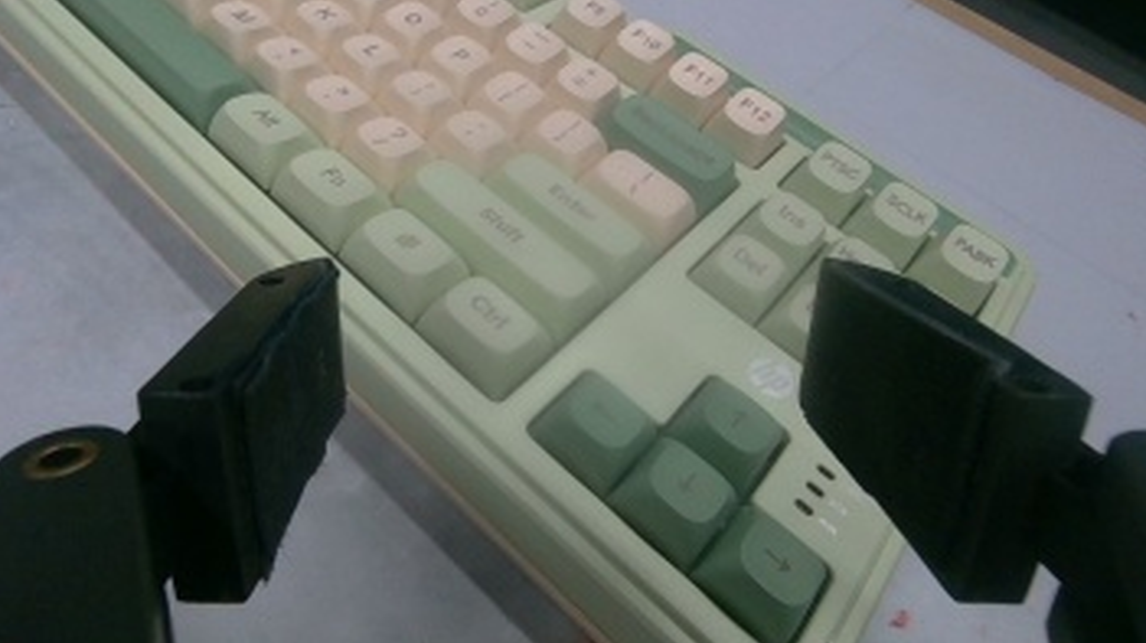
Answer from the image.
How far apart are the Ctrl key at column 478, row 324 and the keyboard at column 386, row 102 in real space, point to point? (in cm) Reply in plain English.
In the real scene, the Ctrl key at column 478, row 324 and the keyboard at column 386, row 102 are separated by 7 cm, point to point.
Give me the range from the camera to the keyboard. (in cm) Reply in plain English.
From the viewpoint of this photo, the keyboard is 18 cm away.
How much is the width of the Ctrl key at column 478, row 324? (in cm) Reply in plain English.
The Ctrl key at column 478, row 324 is roughly 2 cm across.
